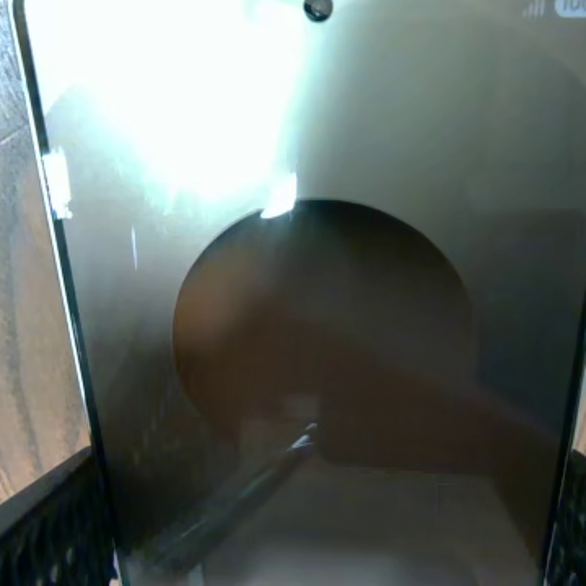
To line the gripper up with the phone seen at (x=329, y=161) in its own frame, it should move 0.001 m to the left and 0.055 m up.
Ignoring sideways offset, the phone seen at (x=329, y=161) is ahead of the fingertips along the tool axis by 0.009 m.
